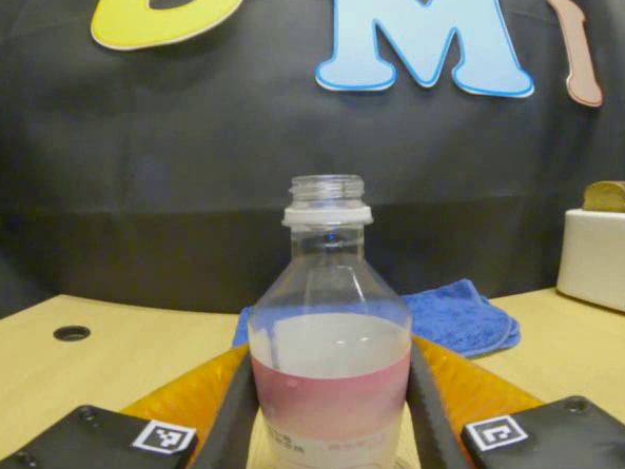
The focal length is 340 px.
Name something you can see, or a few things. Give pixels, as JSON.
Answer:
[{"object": "clear water bottle", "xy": [330, 335]}]

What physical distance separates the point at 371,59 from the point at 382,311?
1.543ft

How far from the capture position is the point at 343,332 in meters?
0.106

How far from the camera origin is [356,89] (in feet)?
1.472

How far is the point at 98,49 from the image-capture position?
0.429m

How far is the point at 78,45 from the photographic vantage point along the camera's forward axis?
42.3 cm

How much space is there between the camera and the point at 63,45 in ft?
1.374

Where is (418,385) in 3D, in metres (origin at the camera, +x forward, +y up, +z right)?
(0.109, -0.065, 0.038)

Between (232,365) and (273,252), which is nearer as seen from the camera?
(232,365)

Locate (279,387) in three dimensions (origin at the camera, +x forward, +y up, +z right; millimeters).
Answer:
(111, -64, -12)

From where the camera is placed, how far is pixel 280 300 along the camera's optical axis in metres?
0.117

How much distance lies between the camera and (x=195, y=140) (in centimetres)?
46.4

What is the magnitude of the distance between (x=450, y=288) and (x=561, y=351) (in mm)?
219

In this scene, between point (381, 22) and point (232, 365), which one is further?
point (381, 22)

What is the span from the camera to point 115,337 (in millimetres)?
409

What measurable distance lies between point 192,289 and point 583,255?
0.651 meters

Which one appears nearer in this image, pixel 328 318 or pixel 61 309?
pixel 328 318

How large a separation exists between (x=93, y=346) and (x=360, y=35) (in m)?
0.656
